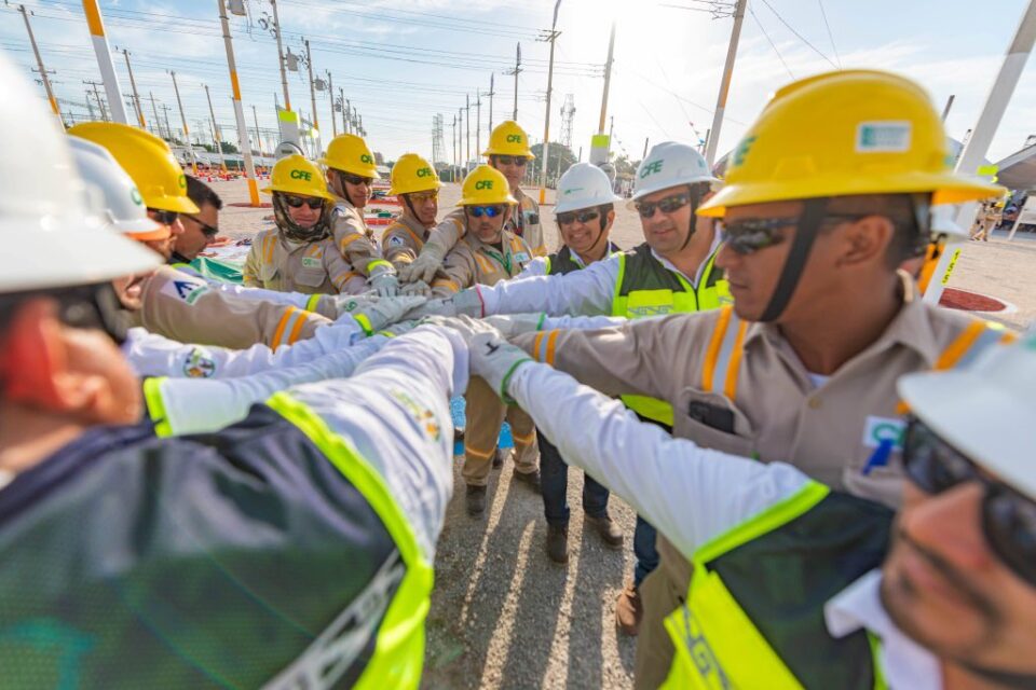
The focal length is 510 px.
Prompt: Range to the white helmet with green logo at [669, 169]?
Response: Close to 148.1 cm.

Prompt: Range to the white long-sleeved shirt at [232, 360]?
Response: Close to 101.9 cm.

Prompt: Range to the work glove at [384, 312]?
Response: Close to 129.4 cm.

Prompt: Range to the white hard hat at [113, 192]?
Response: Close to 95.0 cm.

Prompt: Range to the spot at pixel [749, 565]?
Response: Close to 58.3 cm.

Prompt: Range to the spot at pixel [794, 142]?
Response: Close to 77.9 cm.

